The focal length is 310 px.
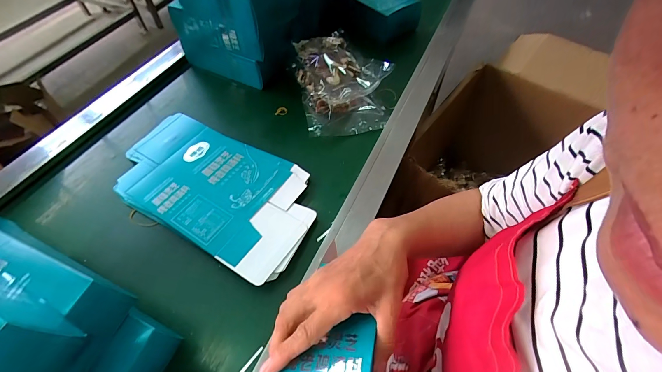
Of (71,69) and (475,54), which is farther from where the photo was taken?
(71,69)

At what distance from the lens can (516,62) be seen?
834mm

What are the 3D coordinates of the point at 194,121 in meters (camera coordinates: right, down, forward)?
(-0.285, -0.134, 0.650)

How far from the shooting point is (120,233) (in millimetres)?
536

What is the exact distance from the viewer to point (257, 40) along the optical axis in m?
0.619

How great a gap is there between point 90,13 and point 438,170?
205.5 centimetres

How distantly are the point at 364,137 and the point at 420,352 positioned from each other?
0.408 m

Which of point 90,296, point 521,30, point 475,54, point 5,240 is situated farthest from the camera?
point 521,30

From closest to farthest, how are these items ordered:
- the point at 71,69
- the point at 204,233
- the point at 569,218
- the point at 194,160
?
the point at 569,218 < the point at 204,233 < the point at 194,160 < the point at 71,69

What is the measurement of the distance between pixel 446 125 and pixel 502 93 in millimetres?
207

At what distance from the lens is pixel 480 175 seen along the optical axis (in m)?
1.159

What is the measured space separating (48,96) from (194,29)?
3.713 ft

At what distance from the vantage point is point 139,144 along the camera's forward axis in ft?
2.038

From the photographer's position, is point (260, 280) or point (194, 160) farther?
point (194, 160)

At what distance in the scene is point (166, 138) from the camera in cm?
63.3

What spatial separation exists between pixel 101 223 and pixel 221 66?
1.383ft

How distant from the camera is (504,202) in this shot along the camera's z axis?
1.146 feet

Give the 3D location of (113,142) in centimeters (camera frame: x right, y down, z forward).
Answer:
(-45.7, -9.1, 65.7)

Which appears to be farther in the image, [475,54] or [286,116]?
[475,54]

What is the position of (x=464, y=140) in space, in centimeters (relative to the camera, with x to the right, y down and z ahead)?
(48.8, -16.7, 114.4)

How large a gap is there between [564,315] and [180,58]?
2.831 feet

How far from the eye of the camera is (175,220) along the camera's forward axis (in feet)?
1.705

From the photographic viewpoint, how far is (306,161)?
0.604 m
